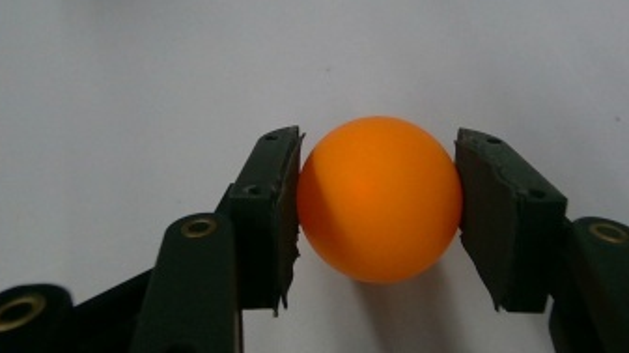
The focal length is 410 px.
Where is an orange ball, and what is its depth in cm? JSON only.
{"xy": [379, 185], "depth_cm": 7.1}
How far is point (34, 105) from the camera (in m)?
0.173
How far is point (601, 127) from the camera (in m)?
0.139
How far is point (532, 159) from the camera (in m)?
0.136
